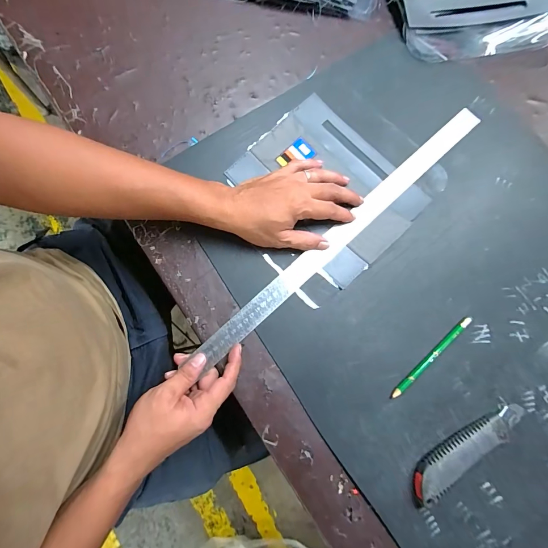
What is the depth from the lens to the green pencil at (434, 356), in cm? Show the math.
Opposite edges: (470, 317), (391, 398)
True size parallel to the image plane ~ 13.5 cm
Size in pixels = sqrt((470 - 391)**2 + (398 - 317)**2) = 113 px
Focal length ~ 320 px
Distance from the camera = focal length * true size / size in pixels = 320 * 13.5 / 113 = 38.2 cm
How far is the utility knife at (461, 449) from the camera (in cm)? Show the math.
Opposite edges: (413, 497), (520, 406)
True size parallel to the image plane ~ 15.7 cm
Size in pixels = sqrt((520 - 413)**2 + (497 - 406)**2) = 140 px
Distance from the camera = focal length * true size / size in pixels = 320 * 15.7 / 140 = 35.9 cm
